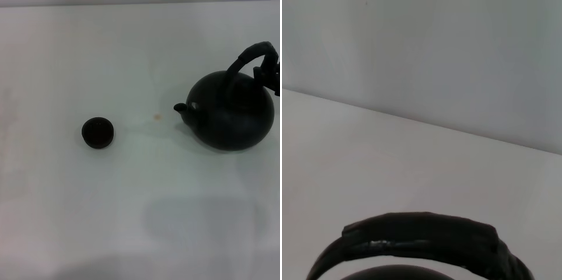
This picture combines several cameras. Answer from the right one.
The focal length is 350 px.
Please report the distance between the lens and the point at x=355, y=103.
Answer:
About 59.0 cm.
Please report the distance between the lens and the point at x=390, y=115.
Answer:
About 54.2 cm.
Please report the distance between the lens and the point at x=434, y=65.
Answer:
About 45.4 cm.
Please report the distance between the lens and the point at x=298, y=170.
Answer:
About 45.5 cm.
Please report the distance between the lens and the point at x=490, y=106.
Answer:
About 44.3 cm.
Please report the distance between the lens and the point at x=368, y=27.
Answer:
About 48.0 cm.
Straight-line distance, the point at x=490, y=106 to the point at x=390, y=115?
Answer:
About 16.7 cm.
